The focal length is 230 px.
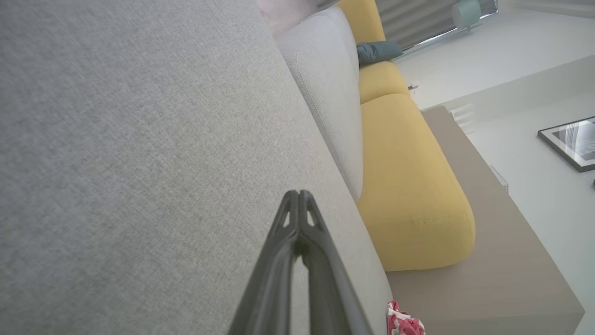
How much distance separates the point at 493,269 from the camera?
30.78 inches

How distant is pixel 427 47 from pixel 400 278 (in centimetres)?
318.8

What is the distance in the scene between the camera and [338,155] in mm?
683

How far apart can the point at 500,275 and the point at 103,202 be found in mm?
1083

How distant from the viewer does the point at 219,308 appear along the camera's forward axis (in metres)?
0.15

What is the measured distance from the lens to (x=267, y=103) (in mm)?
264

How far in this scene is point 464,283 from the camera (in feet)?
2.60

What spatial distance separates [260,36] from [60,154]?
283 mm

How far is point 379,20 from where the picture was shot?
7.733 feet

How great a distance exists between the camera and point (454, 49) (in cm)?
242.7

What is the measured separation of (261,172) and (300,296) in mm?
129

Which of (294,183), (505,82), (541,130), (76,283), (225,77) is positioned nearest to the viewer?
(76,283)

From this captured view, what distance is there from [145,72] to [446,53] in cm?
318.8

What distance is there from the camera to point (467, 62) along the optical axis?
6.799 ft

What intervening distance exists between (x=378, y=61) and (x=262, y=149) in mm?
2383

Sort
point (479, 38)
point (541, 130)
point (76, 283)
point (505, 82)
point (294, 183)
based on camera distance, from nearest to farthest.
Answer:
point (76, 283), point (294, 183), point (541, 130), point (505, 82), point (479, 38)

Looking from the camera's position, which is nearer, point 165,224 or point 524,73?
point 165,224

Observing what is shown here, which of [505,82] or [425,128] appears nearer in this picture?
[425,128]

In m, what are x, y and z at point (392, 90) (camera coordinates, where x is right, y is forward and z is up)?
(0.680, 1.609, 0.622)

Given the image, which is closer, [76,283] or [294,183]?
[76,283]

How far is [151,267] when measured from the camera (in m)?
0.12

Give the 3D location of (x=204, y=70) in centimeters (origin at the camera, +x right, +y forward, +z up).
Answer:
(-7.7, 18.7, 8.9)

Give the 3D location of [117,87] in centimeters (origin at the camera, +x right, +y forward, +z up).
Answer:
(-10.2, 12.5, 5.1)
